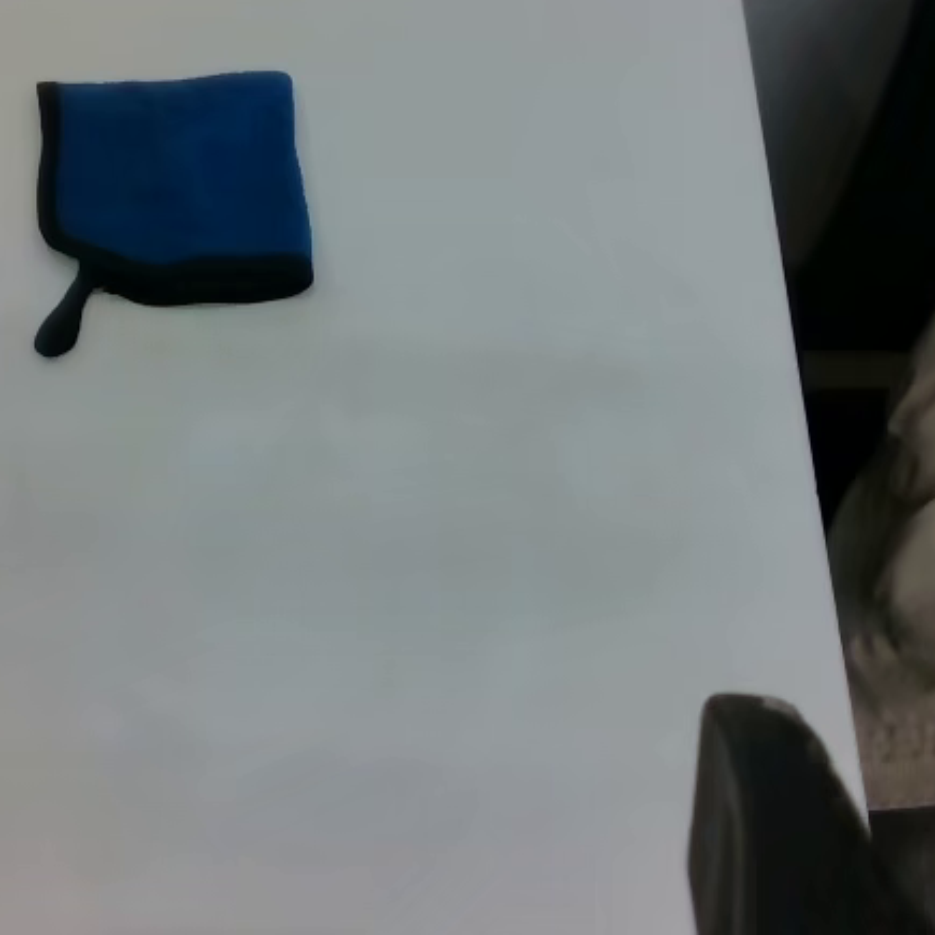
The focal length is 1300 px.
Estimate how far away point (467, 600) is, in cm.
49.1
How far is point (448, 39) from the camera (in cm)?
62.5
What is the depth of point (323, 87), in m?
0.61
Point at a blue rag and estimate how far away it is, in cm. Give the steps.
Pixel: (170, 181)
Endpoints: (39, 219), (306, 206)
Apparent span = √((306 − 39)² + (219 − 206)²) = 267 px
Real span ≈ 11.3 cm
Distance = focal length × real span ÷ apparent span = 1300 × 11.3 ÷ 267 = 55.0 cm
